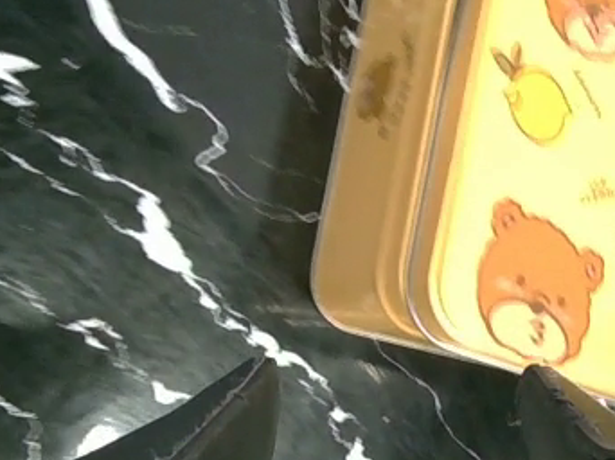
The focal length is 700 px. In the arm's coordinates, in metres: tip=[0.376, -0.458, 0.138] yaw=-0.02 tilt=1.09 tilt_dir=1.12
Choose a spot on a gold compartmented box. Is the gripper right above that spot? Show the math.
Gold compartmented box: pixel (543, 130)
Going straight down, the gripper lands at: (181, 363)
Error right in the picture ≈ 0.100 m
Error up in the picture ≈ 0.085 m
Picture right, in the arm's axes = (cos(yaw), sin(yaw)) = (cos(-0.02), sin(-0.02)) = (1.000, -0.020)
Picture up, in the arm's axes = (-sin(yaw), cos(yaw)) = (0.020, 1.000)
Move = error right · picture right + error up · picture up = 0.100 · (1.000, -0.020) + 0.085 · (0.020, 1.000) = (0.102, 0.083) m
New position = tip + move = (0.376, -0.458) + (0.102, 0.083) = (0.478, -0.375) m
Distance to move = √(0.102² + 0.083²) = 0.132 m
Lined up (within 0.02 m)? 0.132 ≥ 0.02, so no
